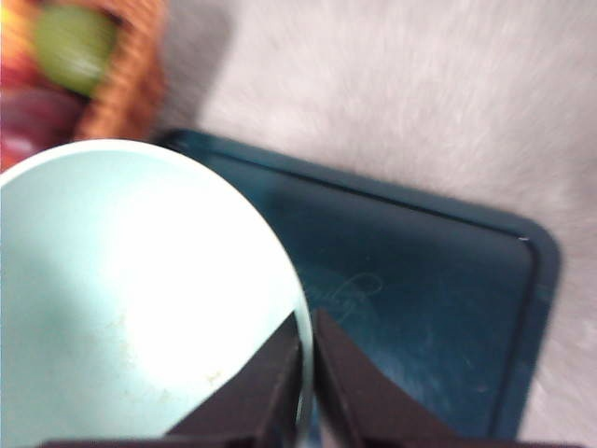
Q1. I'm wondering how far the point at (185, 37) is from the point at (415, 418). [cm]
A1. 32.5 centimetres

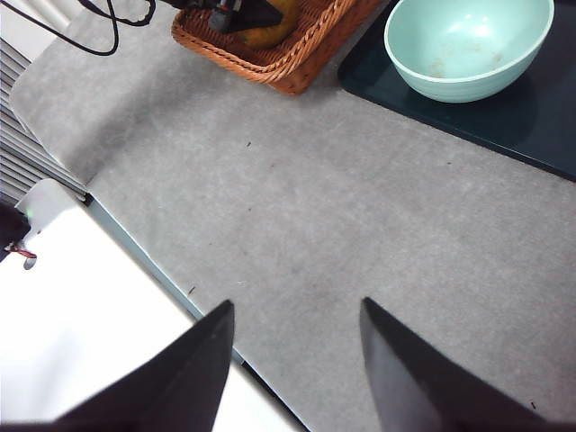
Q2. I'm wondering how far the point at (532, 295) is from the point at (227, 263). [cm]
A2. 24.1 centimetres

